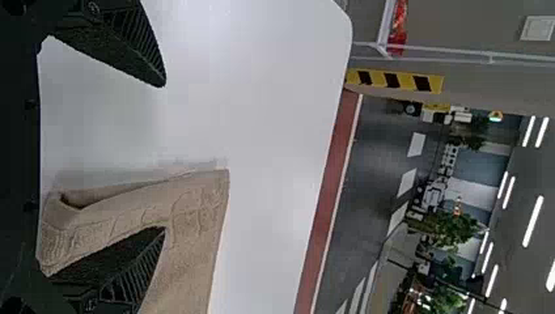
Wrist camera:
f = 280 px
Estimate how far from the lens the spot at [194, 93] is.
263 millimeters

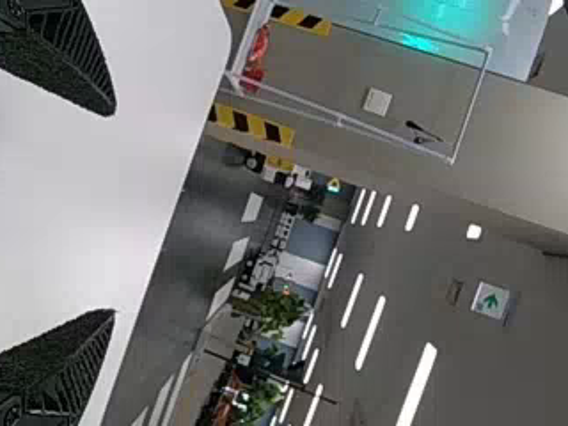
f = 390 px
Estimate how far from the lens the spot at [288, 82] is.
2090 millimeters

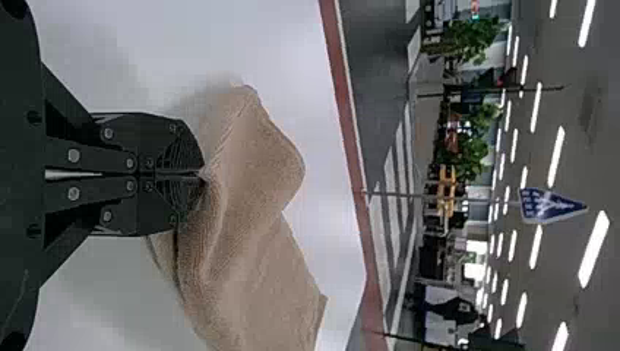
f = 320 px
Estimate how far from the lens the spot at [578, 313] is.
4265 millimeters

